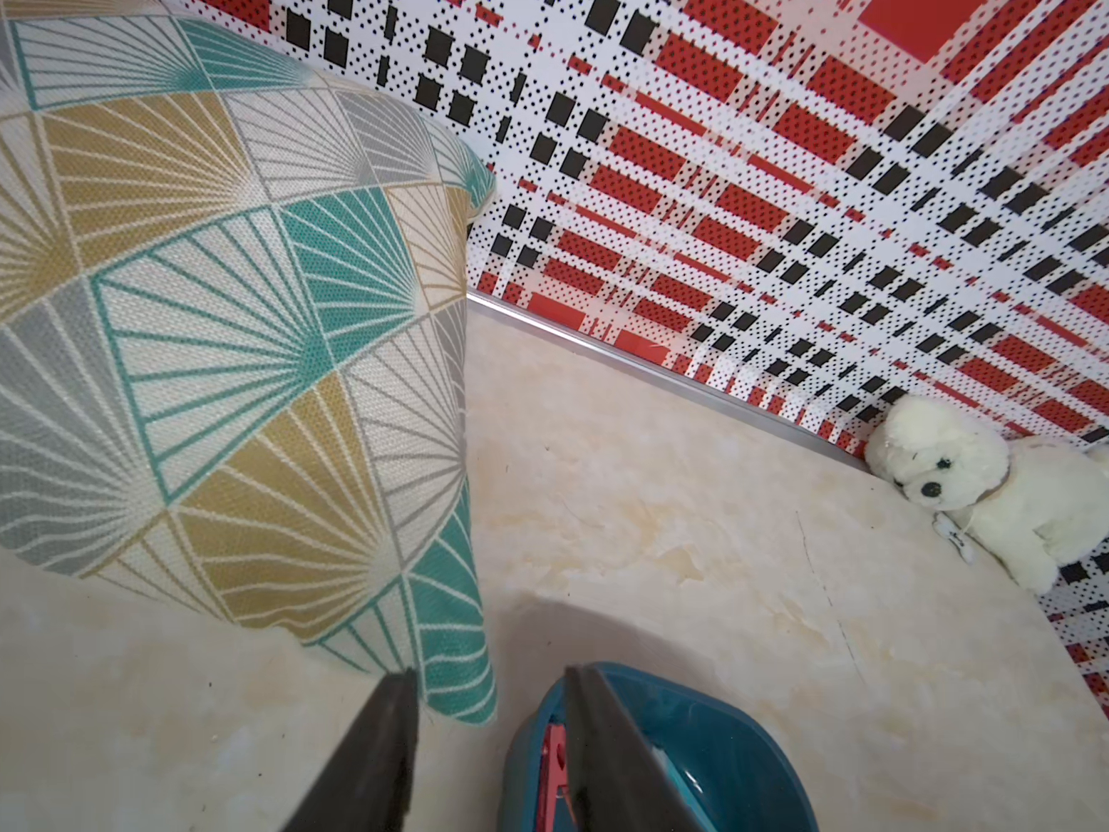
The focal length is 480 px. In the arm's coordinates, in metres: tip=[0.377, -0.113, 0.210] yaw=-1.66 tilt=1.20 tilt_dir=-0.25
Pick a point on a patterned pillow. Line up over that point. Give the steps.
Patterned pillow: at (127, 331)
Spot straight below the gripper: (335, 792)
Offset right in the picture ≈ -0.109 m
Offset up in the picture ≈ 0.099 m
Picture right, in the arm's axes = (cos(yaw), sin(yaw)) = (cos(-1.66), sin(-1.66)) = (-0.089, -0.996)
Picture up, in the arm's axes = (-sin(yaw), cos(yaw)) = (0.996, -0.089)
Move = offset right · picture right + offset up · picture up = -0.109 · (-0.089, -0.996) + 0.099 · (0.996, -0.089) = (0.108, 0.100) m
Goal = tip + move = (0.377, -0.113) + (0.108, 0.100) = (0.485, -0.013) m
Length of the move = √(0.108² + 0.100²) = 0.147 m
Lined up to begin with (within 0.02 m)? 0.147 ≥ 0.02, so no
